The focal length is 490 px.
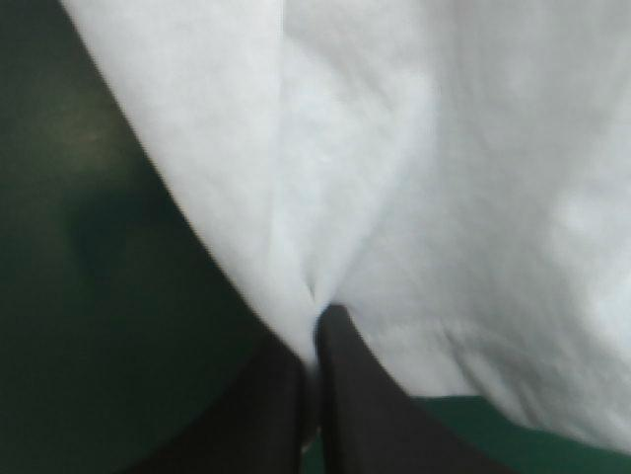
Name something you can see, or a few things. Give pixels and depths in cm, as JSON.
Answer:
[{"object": "T-shirt", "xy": [393, 148], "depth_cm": 10.6}]

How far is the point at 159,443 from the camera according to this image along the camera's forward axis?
0.440 ft

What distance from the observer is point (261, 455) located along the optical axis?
0.061m

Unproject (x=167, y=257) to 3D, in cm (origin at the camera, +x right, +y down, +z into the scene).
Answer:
(-3.3, 1.0, 11.2)

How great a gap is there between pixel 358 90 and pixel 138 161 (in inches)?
1.91

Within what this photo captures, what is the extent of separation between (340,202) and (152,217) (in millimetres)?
42

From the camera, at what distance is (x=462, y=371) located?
0.125 metres

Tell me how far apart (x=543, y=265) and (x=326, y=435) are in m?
0.063

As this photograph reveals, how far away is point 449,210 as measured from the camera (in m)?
0.114

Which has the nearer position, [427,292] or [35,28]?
[35,28]

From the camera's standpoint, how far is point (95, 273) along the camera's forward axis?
0.370 feet

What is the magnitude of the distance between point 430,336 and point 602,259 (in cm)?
4.3

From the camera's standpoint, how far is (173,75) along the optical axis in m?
0.095

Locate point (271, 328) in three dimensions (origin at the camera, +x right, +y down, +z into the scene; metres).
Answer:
(-0.008, 0.024, 0.103)

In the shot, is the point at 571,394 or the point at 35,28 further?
the point at 571,394

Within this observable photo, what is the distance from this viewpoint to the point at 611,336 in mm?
114

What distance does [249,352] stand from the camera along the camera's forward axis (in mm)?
123
